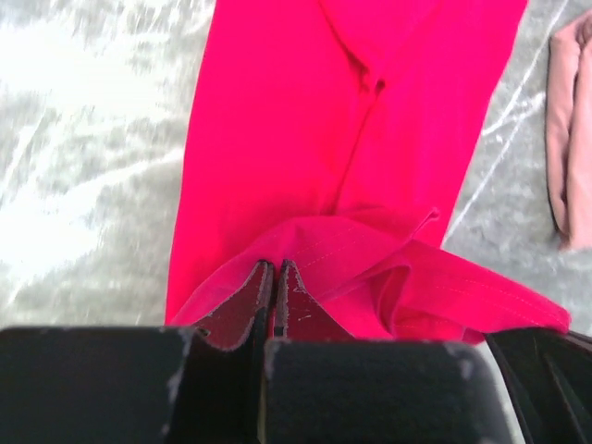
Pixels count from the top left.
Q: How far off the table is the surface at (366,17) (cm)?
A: 1.6
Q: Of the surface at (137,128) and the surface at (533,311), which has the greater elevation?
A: surface at (533,311)
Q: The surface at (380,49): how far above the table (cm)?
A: 1.9
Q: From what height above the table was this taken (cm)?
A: 24.9
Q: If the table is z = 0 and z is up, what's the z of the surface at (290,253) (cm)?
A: 10.5
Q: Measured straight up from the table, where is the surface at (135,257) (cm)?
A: 0.0
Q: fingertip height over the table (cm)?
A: 11.4
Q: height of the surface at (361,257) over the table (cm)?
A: 11.2
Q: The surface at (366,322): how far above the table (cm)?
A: 10.2
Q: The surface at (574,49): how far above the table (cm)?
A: 1.6
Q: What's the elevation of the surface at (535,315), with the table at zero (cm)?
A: 13.6
